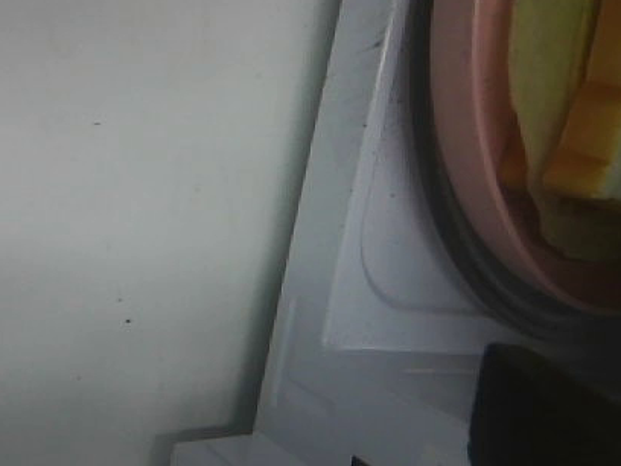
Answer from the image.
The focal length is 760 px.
Is the sandwich at [603, 96] still farther away than 21 cm along the line the tool tip is pointing? (yes/no) Answer: No
What's the along-axis gap between the gripper tips and the plate at [475, 96] in centimeters? Answer: 13.6
Gripper needs to go left or right to reach the sandwich at [603, 96]? Answer: right
